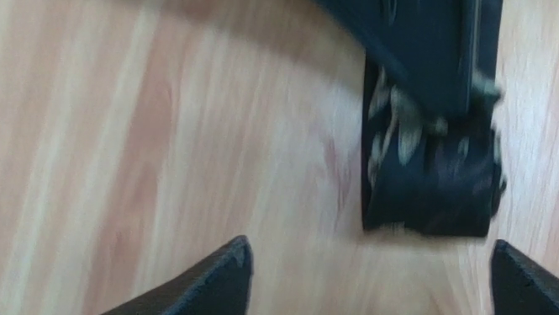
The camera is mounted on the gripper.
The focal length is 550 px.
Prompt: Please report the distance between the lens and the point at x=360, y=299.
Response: 17.2 centimeters

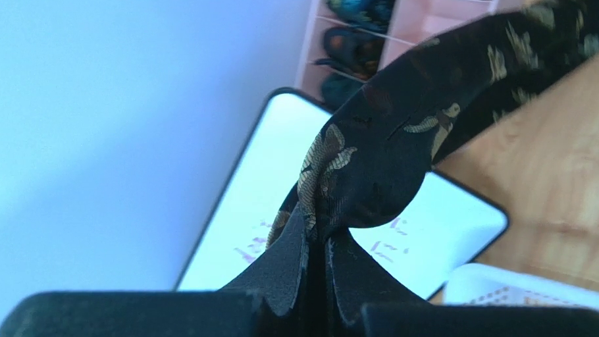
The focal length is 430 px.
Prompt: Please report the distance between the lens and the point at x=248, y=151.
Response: 48.3 centimeters

